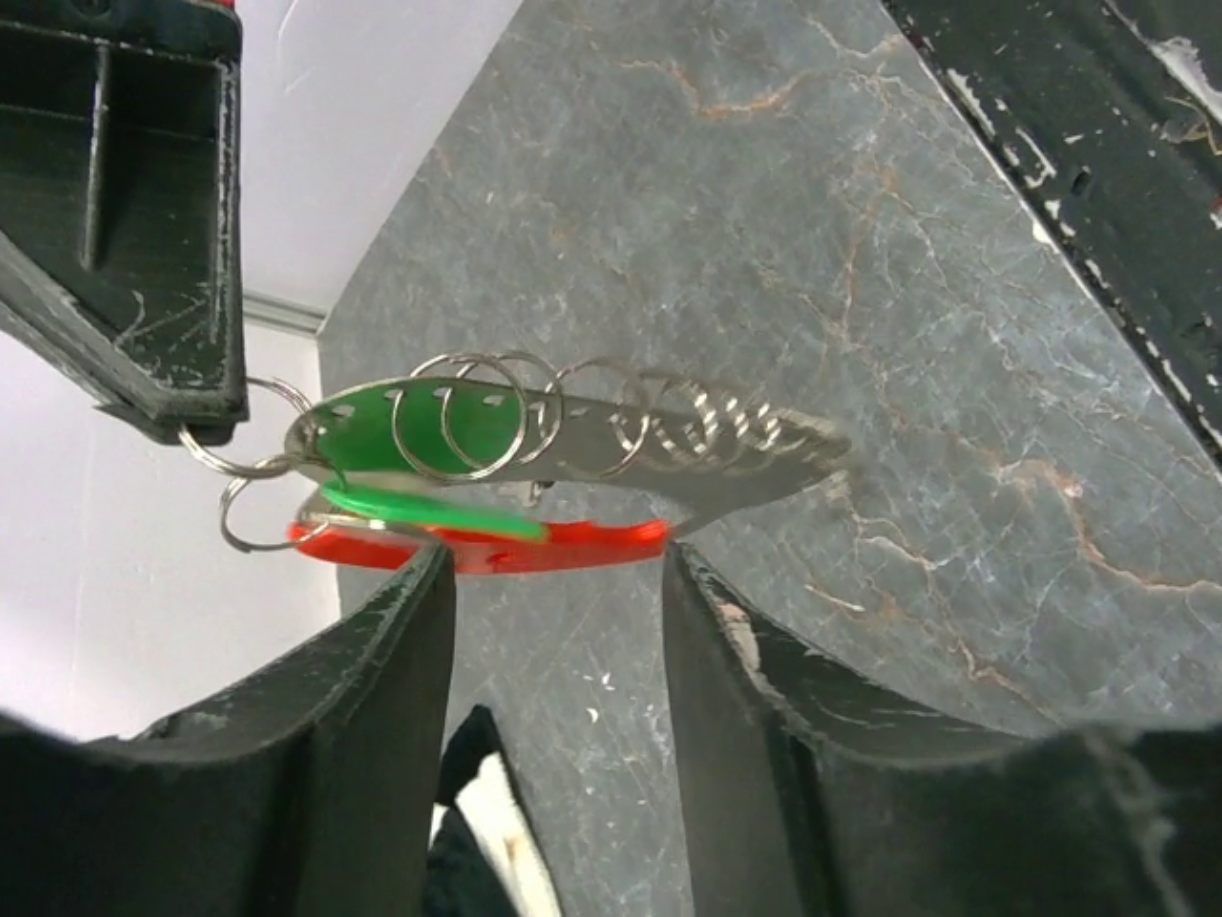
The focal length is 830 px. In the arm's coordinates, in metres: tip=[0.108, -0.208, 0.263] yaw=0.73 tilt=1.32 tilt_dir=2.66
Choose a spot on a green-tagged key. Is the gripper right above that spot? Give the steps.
Green-tagged key: at (394, 423)
Where the gripper would land: (1129, 614)
Offset right in the image ≈ -0.011 m
Offset up in the image ≈ 0.024 m
Image right, in the arm's axes = (cos(yaw), sin(yaw)) = (cos(0.73), sin(0.73)) = (0.745, 0.667)
Image up, in the arm's axes = (-sin(yaw), cos(yaw)) = (-0.667, 0.745)
Move = offset right · image right + offset up · image up = -0.011 · (0.745, 0.667) + 0.024 · (-0.667, 0.745) = (-0.024, 0.011) m
Target = tip + move = (0.108, -0.208) + (-0.024, 0.011) = (0.084, -0.197) m
Distance to move = √((-0.024)² + 0.011²) = 0.026 m
Lined up (within 0.02 m)? 0.026 ≥ 0.02, so no
